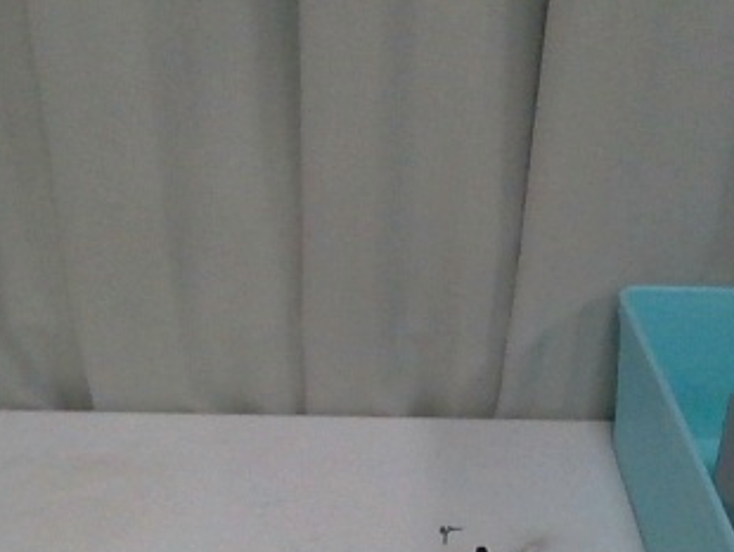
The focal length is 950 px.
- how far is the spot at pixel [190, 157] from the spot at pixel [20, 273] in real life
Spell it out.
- One hundred thirty-two millimetres
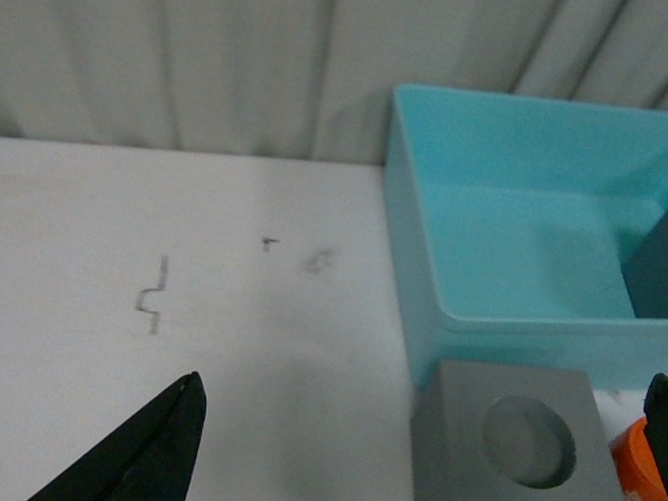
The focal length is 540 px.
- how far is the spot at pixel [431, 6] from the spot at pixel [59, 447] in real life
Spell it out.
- Three hundred eighty-three millimetres
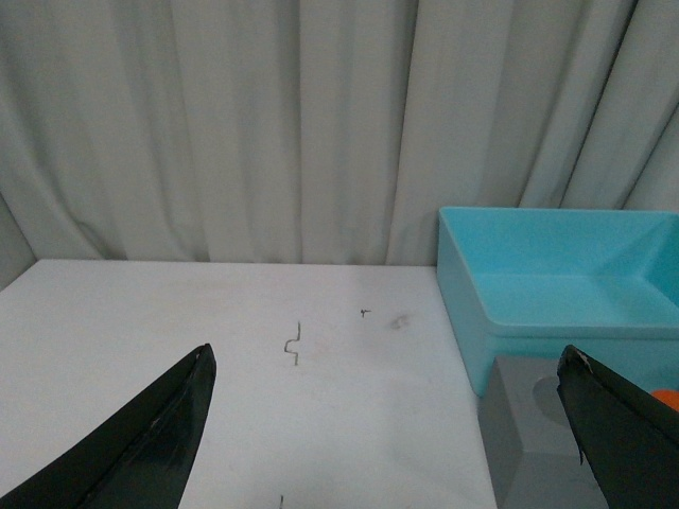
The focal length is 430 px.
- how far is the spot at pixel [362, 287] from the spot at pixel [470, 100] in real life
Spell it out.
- Two hundred sixty-two millimetres
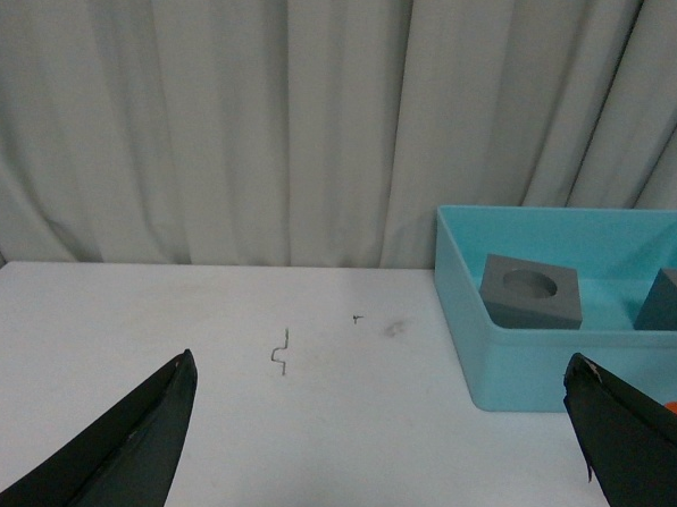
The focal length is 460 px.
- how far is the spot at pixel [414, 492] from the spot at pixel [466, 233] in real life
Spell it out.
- Three hundred eighteen millimetres
